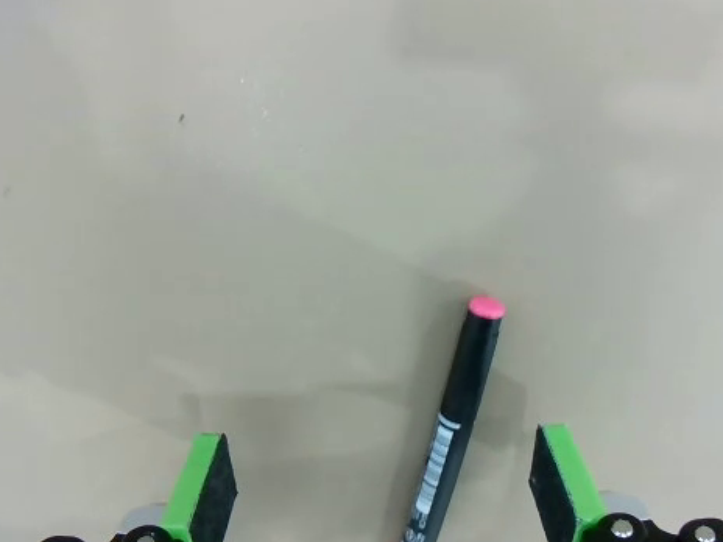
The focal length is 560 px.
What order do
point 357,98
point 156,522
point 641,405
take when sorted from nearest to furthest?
point 156,522
point 357,98
point 641,405

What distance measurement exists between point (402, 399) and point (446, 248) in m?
0.04

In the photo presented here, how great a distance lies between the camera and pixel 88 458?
172 mm

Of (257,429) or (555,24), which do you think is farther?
(257,429)

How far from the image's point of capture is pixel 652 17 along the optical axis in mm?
114

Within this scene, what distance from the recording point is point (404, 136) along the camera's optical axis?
130 mm

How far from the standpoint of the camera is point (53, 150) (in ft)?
0.44

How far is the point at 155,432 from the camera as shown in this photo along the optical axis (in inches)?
6.51

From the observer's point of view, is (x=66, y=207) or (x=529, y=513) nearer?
(x=66, y=207)

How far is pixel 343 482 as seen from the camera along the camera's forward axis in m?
0.17

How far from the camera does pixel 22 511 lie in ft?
0.61

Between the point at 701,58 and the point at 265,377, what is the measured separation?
14.4cm

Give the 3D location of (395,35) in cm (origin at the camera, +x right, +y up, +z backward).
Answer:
(0.7, 5.4, -12.1)

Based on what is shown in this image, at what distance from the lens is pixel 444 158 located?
0.13 metres

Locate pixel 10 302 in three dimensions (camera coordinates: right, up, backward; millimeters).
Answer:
(-110, -9, -153)

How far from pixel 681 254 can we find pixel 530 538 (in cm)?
10.6

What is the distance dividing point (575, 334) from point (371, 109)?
0.08 metres

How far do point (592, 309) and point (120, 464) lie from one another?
15.6cm

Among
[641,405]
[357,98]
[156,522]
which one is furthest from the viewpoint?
[641,405]

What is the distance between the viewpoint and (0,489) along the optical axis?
0.18m

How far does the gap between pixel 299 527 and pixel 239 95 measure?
13.6 centimetres

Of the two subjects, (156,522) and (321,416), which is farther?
(321,416)

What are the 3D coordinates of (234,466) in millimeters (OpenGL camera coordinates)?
(-40, -61, -167)
